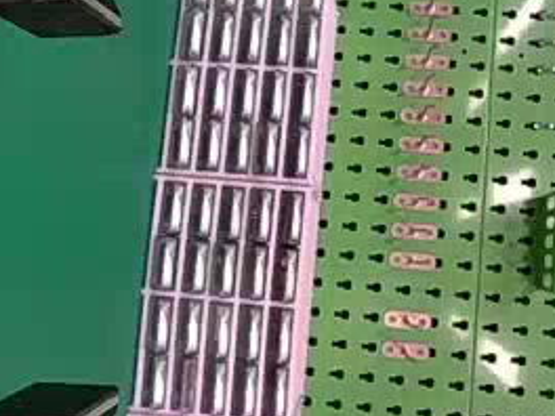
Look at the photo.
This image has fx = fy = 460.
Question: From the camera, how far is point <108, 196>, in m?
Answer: Looks like 0.569 m.

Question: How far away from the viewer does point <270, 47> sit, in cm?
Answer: 66.4 cm, roughly.

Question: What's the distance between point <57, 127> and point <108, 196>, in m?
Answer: 0.115 m

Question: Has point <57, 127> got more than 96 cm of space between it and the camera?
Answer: No

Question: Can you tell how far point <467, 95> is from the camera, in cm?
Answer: Its depth is about 74.9 cm.

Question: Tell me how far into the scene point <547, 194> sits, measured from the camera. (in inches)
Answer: Point <547, 194> sits about 26.6 in away.

